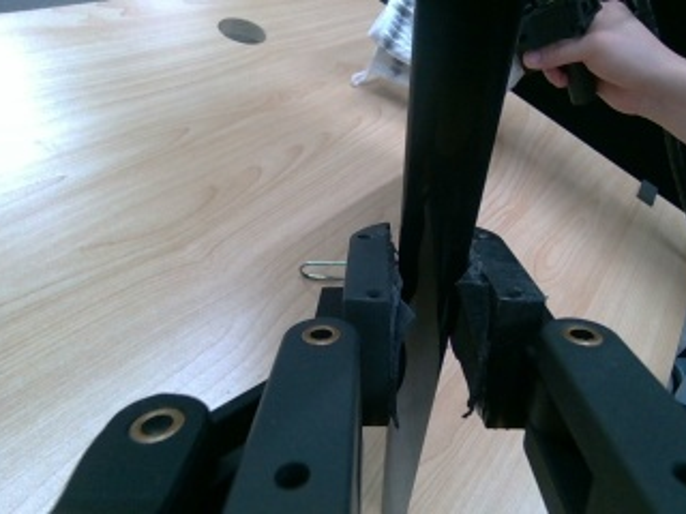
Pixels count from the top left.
[request] Please identify which of the surface at x=367, y=215 and the surface at x=397, y=73 is nearest the camera.
[reply] Should be the surface at x=367, y=215.
[request] how far away is the surface at x=635, y=266 from the camera in this shot
A rough figure will do.
[reply] Somewhere near 0.43m.
[request] From where this photo was taken, how far away is the surface at x=3, y=112? A rough figure will do.
[reply] Close to 0.34m.
[request] As seen in the photo, which lies farther from the camera: the surface at x=249, y=54 or the surface at x=63, y=240?
[reply] The surface at x=249, y=54 is more distant.
[request] At what distance from the camera does the surface at x=296, y=345 appear? A rough figure will do.
[reply] Maybe 0.07m.
[request] Say how far the surface at x=367, y=215 is from the surface at x=3, y=112. A rough figure will do.
[reply] About 0.27m, straight-line.
